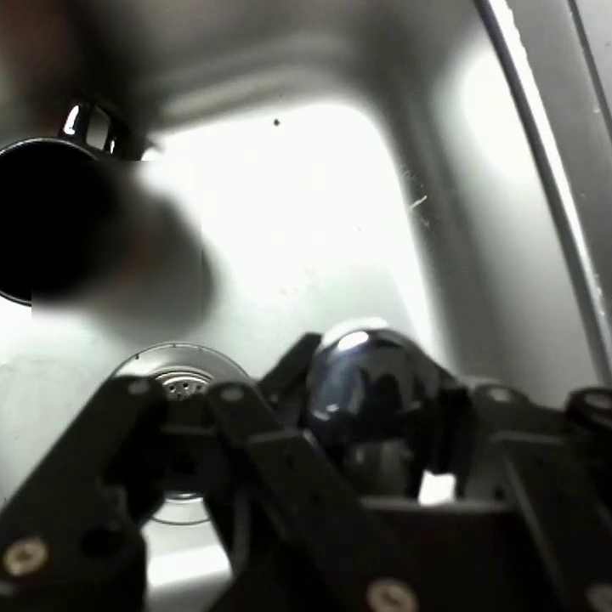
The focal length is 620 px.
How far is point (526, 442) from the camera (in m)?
0.105
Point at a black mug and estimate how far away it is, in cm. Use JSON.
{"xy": [37, 222], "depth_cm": 32.5}
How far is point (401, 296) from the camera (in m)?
0.398
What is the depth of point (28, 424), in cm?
42.6
